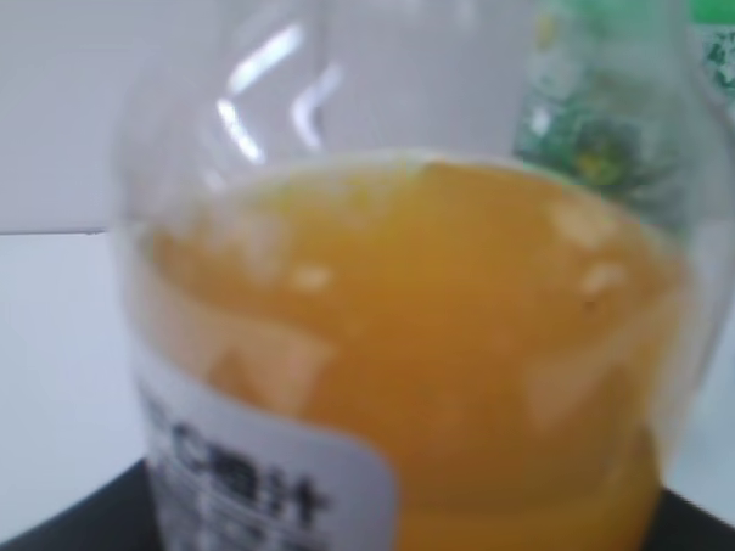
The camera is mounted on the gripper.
<question>Could you tell me how far apart the spot at pixel column 114, row 521 and the spot at pixel column 105, row 172 really are?
(1) 28 cm
(2) 41 cm</question>
<answer>1</answer>
<question>Quick one: depth of the spot at pixel column 78, row 231?
(1) 33 cm
(2) 21 cm</question>
<answer>1</answer>
<question>The spot at pixel column 706, row 547 and the spot at pixel column 22, row 74: which one is nearer to the camera?
(1) the spot at pixel column 22, row 74
(2) the spot at pixel column 706, row 547</question>
<answer>2</answer>
<question>I want to know how far the spot at pixel column 51, row 173 is from the spot at pixel column 78, row 231.
(1) 3 cm
(2) 7 cm
(3) 28 cm
(4) 14 cm</question>
<answer>1</answer>
<question>Am I right that the spot at pixel column 114, row 521 is closer to the camera than the spot at pixel column 105, row 172, or not?
(1) Yes
(2) No</question>
<answer>1</answer>
